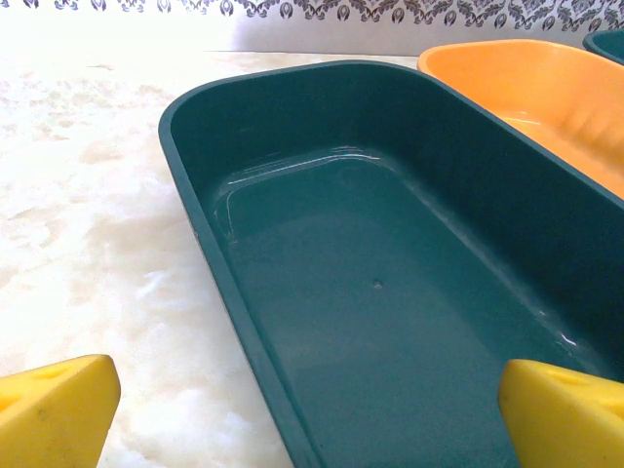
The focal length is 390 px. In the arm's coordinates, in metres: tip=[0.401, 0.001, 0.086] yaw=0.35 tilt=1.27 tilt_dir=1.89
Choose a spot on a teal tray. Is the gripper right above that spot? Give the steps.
Teal tray: pixel (397, 246)
Going straight down, the gripper lands at: (290, 464)
Offset right in the picture ≈ 0.057 m
Offset up in the picture ≈ 0.111 m
Picture right, in the arm's axes = (cos(yaw), sin(yaw)) = (cos(0.35), sin(0.35)) = (0.939, 0.343)
Picture up, in the arm's axes = (-sin(yaw), cos(yaw)) = (-0.343, 0.939)
Move = offset right × picture right + offset up × picture up = 0.057 × (0.939, 0.343) + 0.111 × (-0.343, 0.939) = (0.015, 0.124) m
New position = tip + move = (0.401, 0.001) + (0.015, 0.124) = (0.416, 0.125) m
Length of the move = √(0.015² + 0.124²) = 0.125 m
Lined up (within 0.02 m)? 0.125 ≥ 0.02, so no
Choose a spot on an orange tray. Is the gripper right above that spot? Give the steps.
Orange tray: pixel (558, 93)
Going straight down, the gripper lands at: (290, 464)
Offset right in the picture ≈ 0.210 m
Offset up in the picture ≈ 0.268 m
Picture right, in the arm's axes = (cos(yaw), sin(yaw)) = (cos(0.35), sin(0.35)) = (0.939, 0.343)
Picture up, in the arm's axes = (-sin(yaw), cos(yaw)) = (-0.343, 0.939)
Move = offset right × picture right + offset up × picture up = 0.210 × (0.939, 0.343) + 0.268 × (-0.343, 0.939) = (0.105, 0.324) m
New position = tip + move = (0.401, 0.001) + (0.105, 0.324) = (0.506, 0.325) m
Length of the move = √(0.105² + 0.324²) = 0.341 m
Lined up (within 0.02 m)? 0.341 ≥ 0.02, so no
